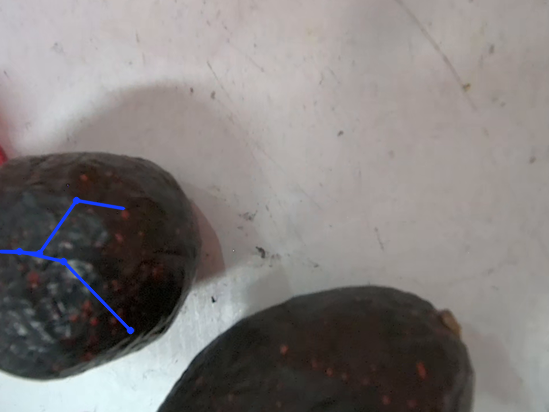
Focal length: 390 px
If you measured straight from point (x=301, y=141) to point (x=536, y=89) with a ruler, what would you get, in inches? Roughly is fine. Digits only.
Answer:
2
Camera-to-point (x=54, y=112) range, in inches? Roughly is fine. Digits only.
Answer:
6
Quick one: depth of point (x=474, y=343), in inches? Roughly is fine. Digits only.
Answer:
4
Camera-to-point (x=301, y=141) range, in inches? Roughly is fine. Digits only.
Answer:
5
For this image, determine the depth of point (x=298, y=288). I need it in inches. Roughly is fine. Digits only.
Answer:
5
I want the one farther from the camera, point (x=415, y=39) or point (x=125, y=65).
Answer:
point (x=125, y=65)
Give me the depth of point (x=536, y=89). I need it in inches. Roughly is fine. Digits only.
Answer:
4
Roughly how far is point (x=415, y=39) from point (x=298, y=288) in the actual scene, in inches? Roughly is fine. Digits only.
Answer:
3
